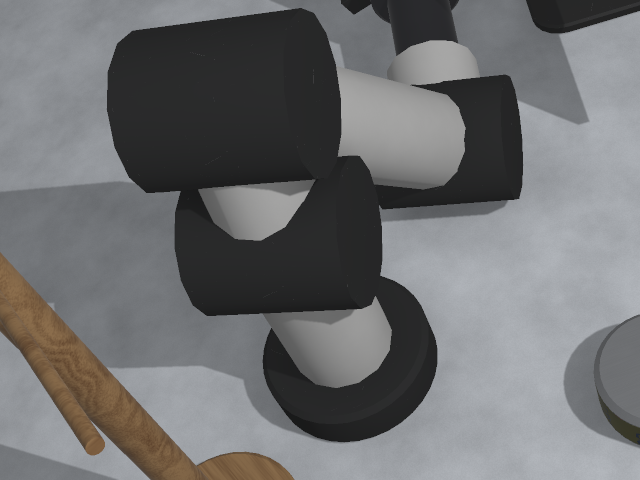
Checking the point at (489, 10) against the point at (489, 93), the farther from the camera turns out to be the point at (489, 10).
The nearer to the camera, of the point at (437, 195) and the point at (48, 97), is the point at (437, 195).
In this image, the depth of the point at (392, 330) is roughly 0.761 m.
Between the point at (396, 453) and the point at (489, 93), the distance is 0.254 m.
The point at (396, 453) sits 0.745 m from the camera.
